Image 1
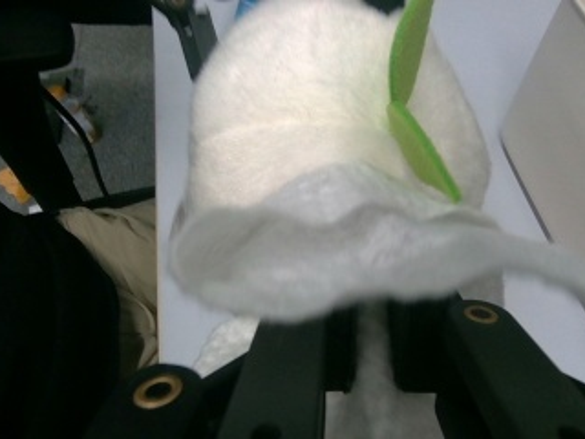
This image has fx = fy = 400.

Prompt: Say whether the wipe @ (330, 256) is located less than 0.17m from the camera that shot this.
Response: yes

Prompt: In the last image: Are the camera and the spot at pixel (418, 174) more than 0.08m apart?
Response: yes

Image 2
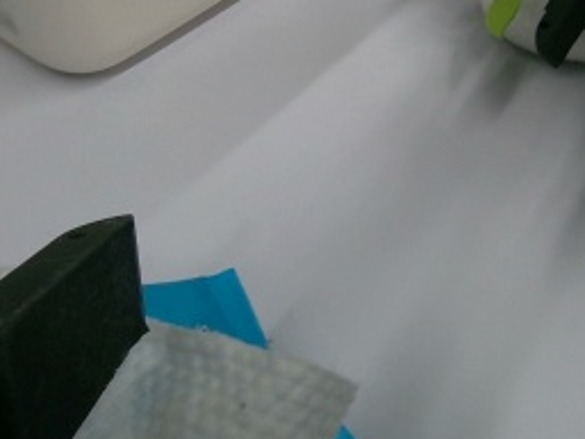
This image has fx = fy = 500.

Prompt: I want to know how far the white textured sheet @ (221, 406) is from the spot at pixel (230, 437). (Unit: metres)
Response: 0.006m

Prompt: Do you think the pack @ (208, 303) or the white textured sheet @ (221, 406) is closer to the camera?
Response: the white textured sheet

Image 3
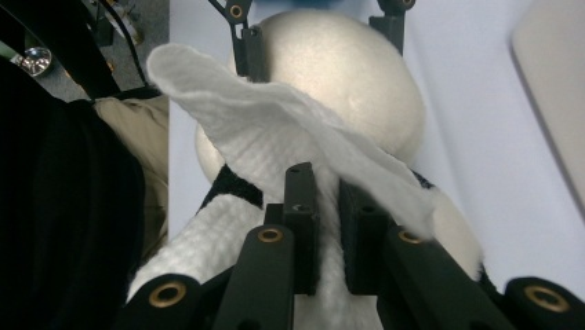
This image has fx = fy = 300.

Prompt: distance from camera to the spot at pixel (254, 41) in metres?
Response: 0.131m

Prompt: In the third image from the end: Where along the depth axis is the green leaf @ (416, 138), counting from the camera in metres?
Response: 0.101m

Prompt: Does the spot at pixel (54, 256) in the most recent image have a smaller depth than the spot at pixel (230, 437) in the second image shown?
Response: no

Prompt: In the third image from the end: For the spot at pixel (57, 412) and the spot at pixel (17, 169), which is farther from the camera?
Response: the spot at pixel (17, 169)

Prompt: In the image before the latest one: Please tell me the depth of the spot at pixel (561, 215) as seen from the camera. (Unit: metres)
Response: 0.230m

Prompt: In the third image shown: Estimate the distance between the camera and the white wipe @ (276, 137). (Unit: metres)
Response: 0.122m

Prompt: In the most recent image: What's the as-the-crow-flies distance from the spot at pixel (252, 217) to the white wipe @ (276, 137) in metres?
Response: 0.034m

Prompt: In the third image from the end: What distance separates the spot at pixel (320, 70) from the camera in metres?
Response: 0.132m

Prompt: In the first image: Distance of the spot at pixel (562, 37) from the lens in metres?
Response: 0.254m

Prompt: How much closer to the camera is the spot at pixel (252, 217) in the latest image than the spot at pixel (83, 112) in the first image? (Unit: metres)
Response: 1.141m

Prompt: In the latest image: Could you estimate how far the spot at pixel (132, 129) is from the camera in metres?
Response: 0.382m

